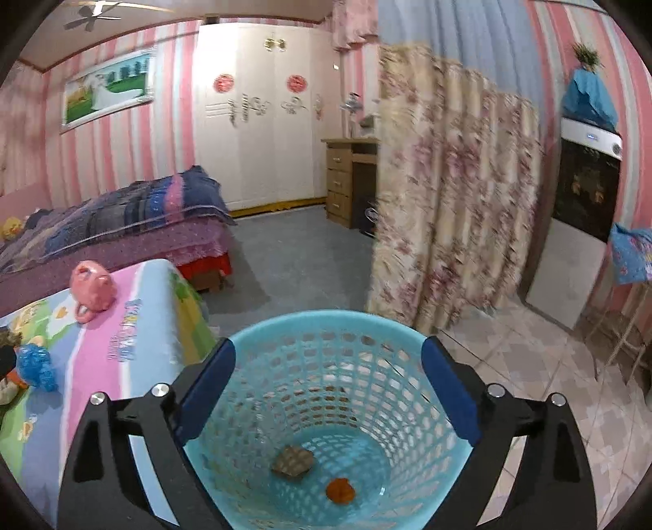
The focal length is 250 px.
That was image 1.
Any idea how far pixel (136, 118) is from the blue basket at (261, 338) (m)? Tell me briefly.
Approximately 3.14 m.

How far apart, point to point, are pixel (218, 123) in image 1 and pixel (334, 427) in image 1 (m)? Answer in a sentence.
It comes to 2.48 m.

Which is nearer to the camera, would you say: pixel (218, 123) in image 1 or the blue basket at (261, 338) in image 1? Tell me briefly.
The blue basket at (261, 338) in image 1.

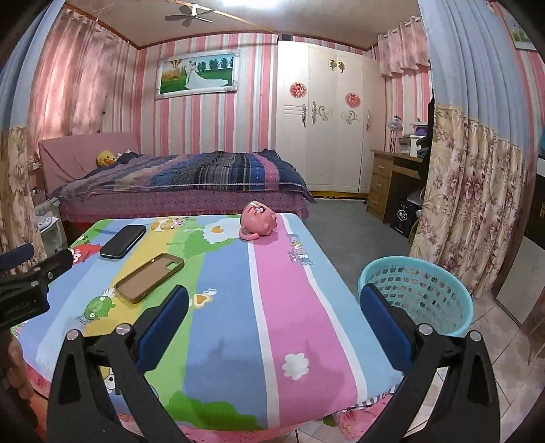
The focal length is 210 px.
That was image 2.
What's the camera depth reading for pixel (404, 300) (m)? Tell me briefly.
0.42 m.

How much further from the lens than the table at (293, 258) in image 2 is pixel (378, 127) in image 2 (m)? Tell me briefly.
by 2.03 m

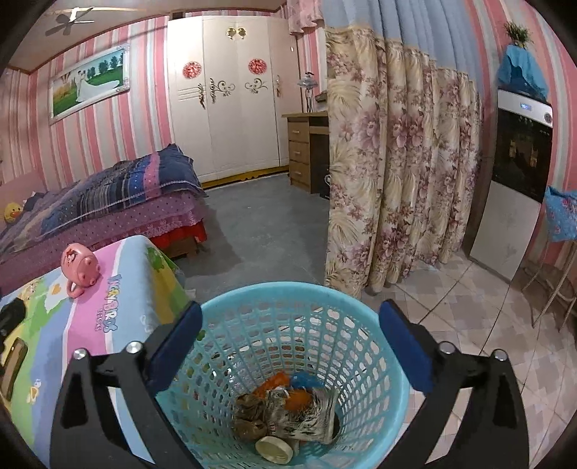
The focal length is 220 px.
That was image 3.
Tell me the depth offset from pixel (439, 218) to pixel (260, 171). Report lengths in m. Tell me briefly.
Around 1.79 m deeper.

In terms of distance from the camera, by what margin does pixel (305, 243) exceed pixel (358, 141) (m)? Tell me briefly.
Just about 0.79 m.

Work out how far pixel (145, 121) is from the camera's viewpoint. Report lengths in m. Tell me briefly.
About 2.12 m.

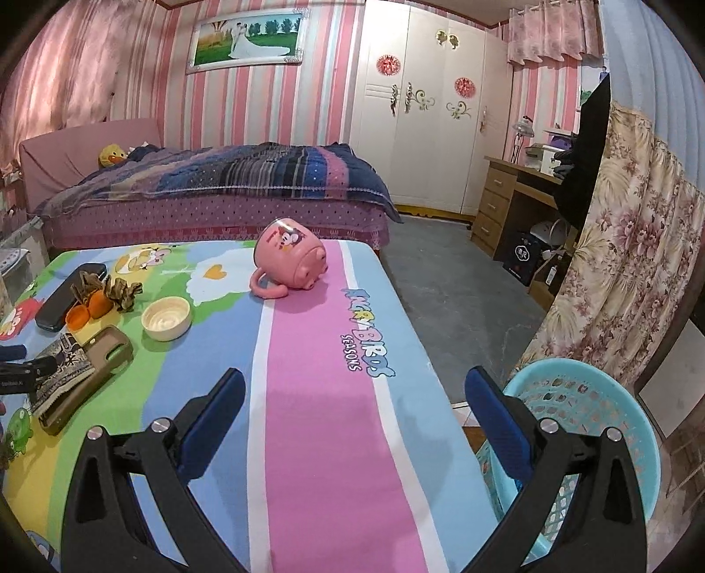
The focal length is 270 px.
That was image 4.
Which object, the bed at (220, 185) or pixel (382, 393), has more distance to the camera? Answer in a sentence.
I'd go with the bed at (220, 185).

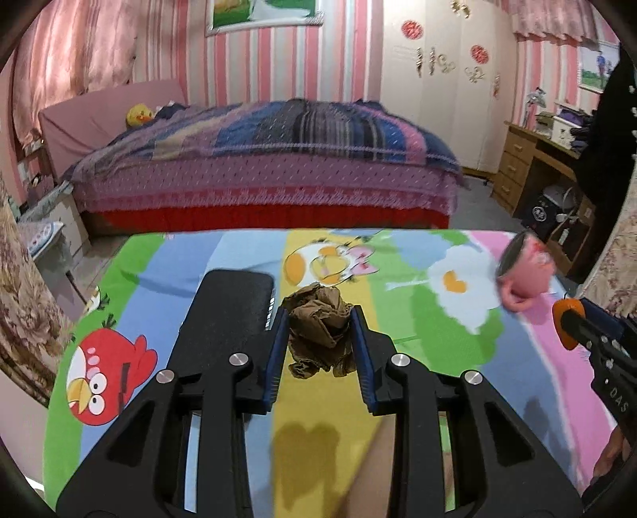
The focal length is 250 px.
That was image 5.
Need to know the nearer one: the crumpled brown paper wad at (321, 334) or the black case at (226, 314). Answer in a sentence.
The crumpled brown paper wad is nearer the lens.

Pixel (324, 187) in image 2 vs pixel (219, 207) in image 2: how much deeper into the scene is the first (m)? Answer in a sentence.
My estimate is 1.47 m.

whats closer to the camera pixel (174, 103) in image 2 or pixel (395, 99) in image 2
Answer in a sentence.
Pixel (395, 99) in image 2 is closer.

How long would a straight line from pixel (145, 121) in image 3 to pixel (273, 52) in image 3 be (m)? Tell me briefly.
Best guess: 1.81 m.

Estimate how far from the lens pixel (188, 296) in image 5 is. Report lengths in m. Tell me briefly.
Approximately 0.24 m.

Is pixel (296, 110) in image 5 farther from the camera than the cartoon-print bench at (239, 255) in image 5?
yes

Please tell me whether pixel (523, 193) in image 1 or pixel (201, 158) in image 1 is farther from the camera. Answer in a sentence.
Pixel (201, 158) in image 1 sits farther back.

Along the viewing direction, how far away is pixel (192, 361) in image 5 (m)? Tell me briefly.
0.17 m from the camera.

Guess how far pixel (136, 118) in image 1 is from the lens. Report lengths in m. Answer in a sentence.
The camera is 1.83 m from pixel (136, 118) in image 1.

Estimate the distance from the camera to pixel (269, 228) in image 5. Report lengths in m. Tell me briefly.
1.04 m.

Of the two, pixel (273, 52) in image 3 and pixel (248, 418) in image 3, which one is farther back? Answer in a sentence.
The farther one is pixel (273, 52) in image 3.

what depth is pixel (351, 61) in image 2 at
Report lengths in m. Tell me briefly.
2.09 m or so.

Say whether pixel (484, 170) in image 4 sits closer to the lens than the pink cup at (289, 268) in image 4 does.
no

